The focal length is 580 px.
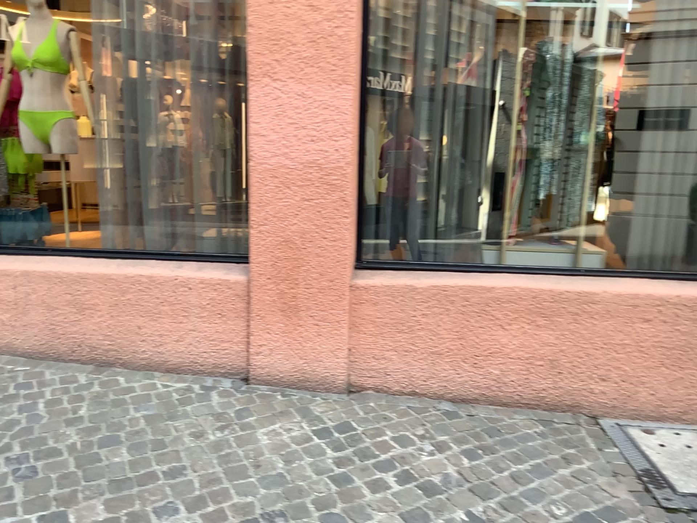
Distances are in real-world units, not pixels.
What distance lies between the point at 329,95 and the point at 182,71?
1014 mm

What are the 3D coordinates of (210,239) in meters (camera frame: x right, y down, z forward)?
(-0.77, -0.13, 3.34)

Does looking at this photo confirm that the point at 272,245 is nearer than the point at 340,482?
No

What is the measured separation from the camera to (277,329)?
289 centimetres

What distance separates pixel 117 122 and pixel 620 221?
113 inches

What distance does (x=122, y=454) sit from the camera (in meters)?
2.27

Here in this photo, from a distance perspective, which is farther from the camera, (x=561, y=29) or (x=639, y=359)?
(x=561, y=29)

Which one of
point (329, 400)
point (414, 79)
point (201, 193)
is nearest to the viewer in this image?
point (329, 400)

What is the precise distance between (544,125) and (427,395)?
1.68 meters

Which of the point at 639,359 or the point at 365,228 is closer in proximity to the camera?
the point at 639,359

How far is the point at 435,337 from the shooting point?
9.44ft

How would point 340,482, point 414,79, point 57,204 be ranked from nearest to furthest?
point 340,482 < point 414,79 < point 57,204

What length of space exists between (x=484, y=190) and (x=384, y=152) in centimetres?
62

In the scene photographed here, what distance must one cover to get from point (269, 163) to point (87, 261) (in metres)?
1.15

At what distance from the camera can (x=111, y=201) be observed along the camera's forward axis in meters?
3.35

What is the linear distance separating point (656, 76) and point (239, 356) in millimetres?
2599

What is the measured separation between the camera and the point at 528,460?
7.88 ft

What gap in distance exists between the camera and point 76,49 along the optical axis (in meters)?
3.28

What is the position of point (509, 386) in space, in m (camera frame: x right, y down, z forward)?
(0.83, 0.63, 2.89)

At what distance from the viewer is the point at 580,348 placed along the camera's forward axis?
2.83 meters

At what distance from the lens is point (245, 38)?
3.11m

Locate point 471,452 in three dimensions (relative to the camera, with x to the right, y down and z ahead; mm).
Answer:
(542, 805, 2443)

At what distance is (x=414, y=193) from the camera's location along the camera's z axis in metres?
3.18
